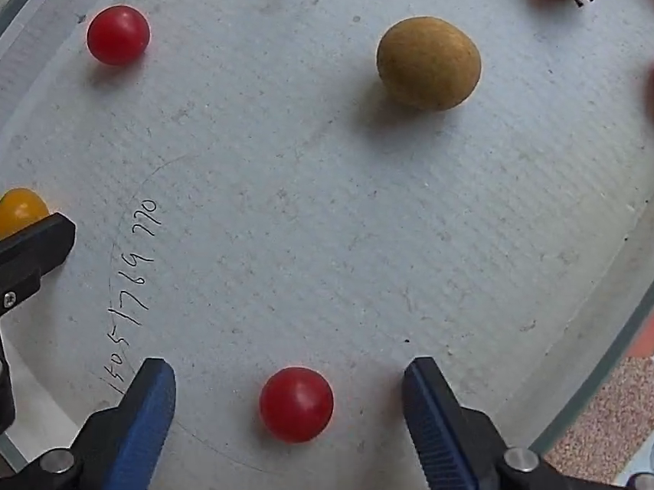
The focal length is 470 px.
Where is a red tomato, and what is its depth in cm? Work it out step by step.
Position in the image: (296, 403)
Endpoints: (257, 405), (333, 405)
Size in pixels = 333 − 257 = 76 px
True size ≈ 2.1 cm
Distance from the camera = focal length × true size / size in pixels = 470 × 2.1 / 76 = 13.0 cm
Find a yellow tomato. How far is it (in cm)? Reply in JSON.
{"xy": [19, 210], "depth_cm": 13.9}
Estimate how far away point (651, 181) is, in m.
0.12
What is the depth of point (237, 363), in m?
0.14
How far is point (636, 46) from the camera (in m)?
0.12
